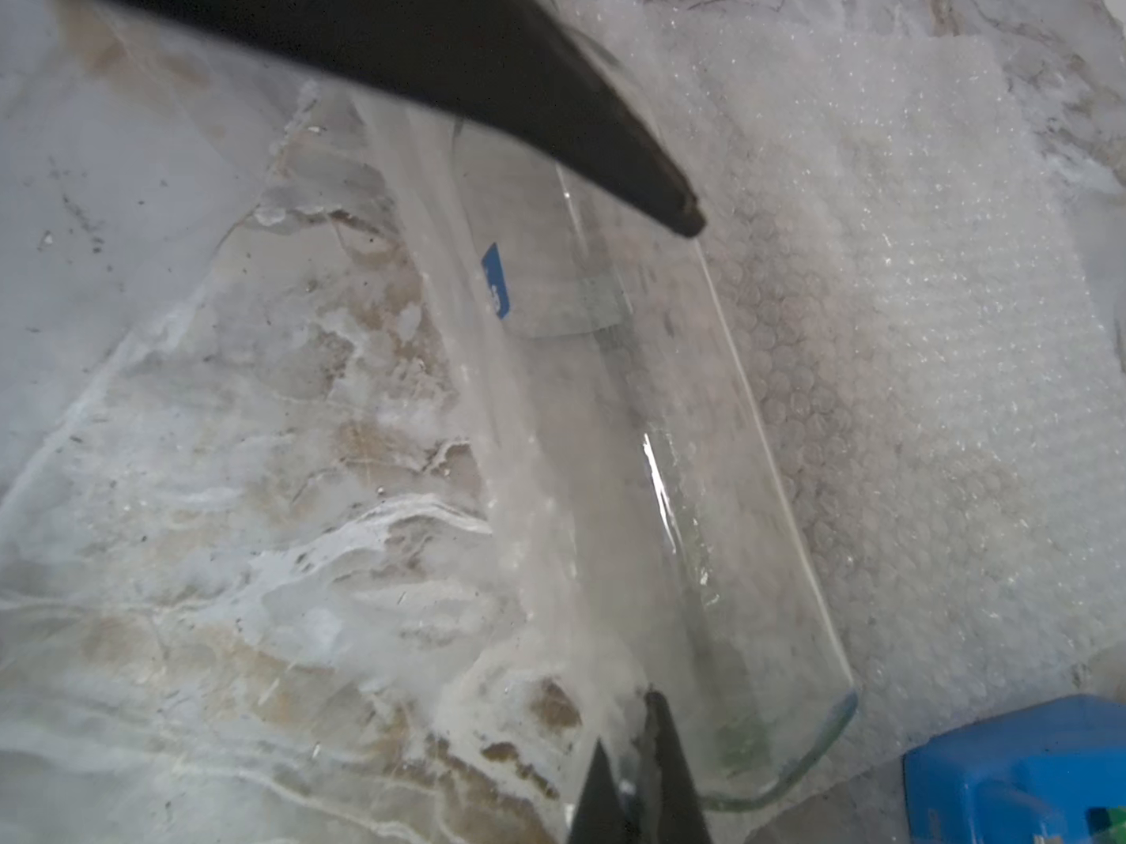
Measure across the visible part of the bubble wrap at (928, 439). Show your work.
Real span ≈ 31.2 cm
Edges: (818, 28), (1000, 707)
Span in the image = √((1000 - 818)² + (707 - 28)²) = 703 px
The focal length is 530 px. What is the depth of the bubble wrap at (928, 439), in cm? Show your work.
Depth = focal length · real span / span in the image = 530 · 31.2 / 703 = 23.5 cm
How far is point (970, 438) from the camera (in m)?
0.239
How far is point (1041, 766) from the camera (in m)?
0.167
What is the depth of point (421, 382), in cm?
17.3
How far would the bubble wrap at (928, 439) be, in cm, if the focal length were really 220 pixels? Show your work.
Depth = focal length · real span / span in the image = 220 · 31.2 / 703 = 9.8 cm
